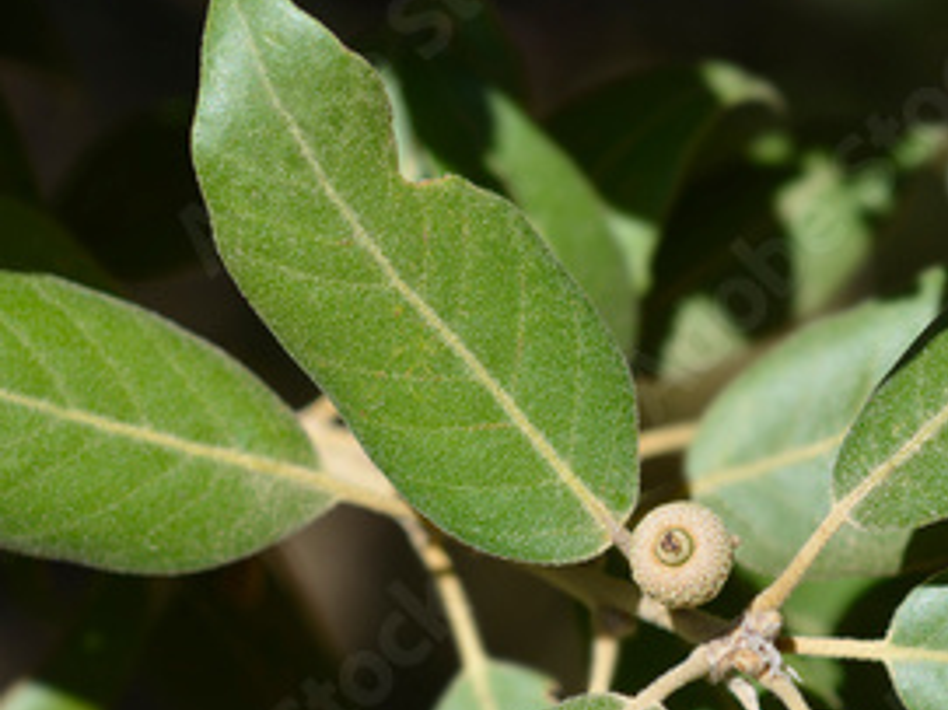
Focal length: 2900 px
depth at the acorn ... 22.8 cm
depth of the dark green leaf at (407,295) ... 22.8 cm
